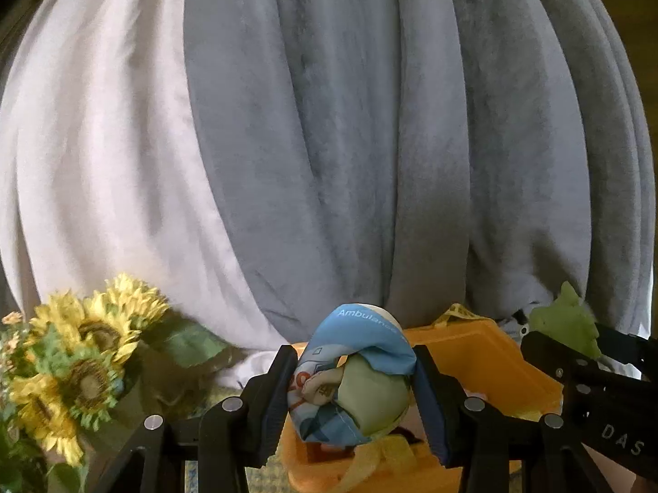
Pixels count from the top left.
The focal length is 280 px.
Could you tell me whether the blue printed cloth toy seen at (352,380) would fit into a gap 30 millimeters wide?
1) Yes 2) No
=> 2) No
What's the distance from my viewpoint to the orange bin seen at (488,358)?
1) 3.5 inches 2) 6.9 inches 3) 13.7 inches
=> 3) 13.7 inches
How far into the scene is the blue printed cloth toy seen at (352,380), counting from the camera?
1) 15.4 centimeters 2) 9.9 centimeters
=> 2) 9.9 centimeters
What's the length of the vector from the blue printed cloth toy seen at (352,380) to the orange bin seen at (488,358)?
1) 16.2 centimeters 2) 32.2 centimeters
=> 2) 32.2 centimeters
